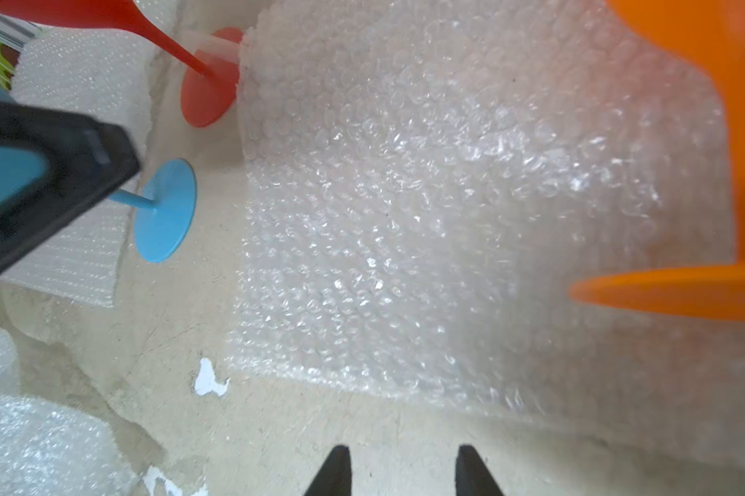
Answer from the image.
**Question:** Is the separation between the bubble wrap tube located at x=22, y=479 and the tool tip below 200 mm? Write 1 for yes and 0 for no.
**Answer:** 0

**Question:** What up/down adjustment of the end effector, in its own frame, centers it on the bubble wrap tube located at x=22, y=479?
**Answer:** down 159 mm

